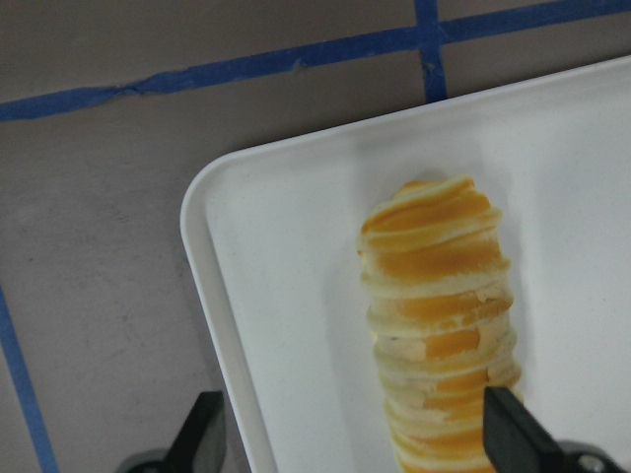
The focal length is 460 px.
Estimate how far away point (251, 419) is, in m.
0.244
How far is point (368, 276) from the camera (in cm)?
20.7
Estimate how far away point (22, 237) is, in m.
0.230
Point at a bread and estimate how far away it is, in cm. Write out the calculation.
Pixel: (443, 324)
Opposite edges: (371, 335), (510, 321)
Span in pixels = sqrt((510 - 371)**2 + (335 - 321)**2) = 140 px
Real span ~ 6.1 cm
Distance from the camera = focal length * real span / span in pixels = 460 * 6.1 / 140 = 20.0 cm
